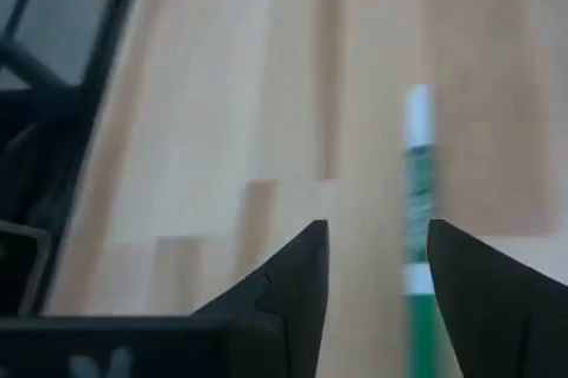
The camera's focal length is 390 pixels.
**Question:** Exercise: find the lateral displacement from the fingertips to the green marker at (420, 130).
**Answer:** It's 2.5 centimetres right.

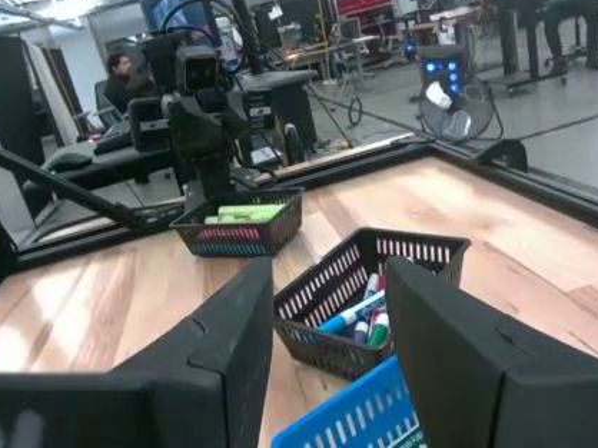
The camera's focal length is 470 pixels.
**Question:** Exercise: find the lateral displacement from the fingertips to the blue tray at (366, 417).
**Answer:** It's 3.4 centimetres right.

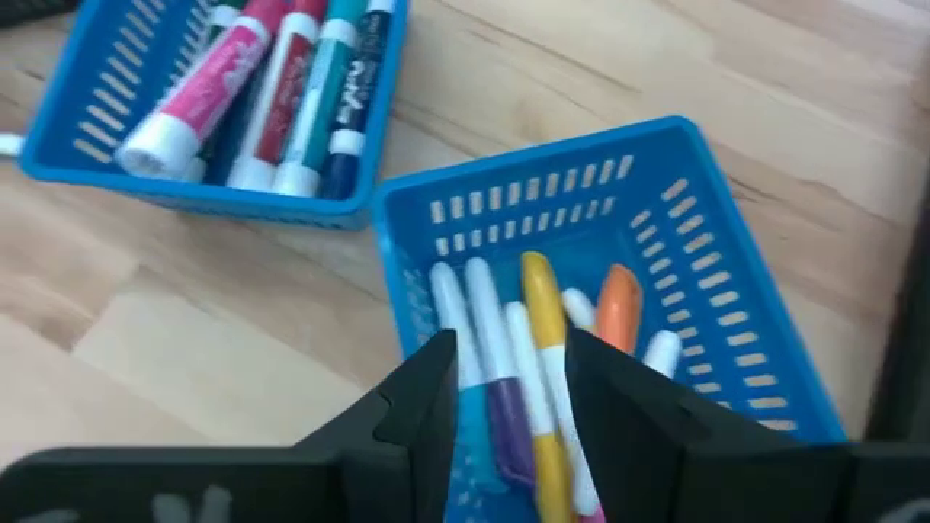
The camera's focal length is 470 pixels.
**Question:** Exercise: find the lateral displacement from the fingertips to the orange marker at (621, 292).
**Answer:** It's 4.7 centimetres right.

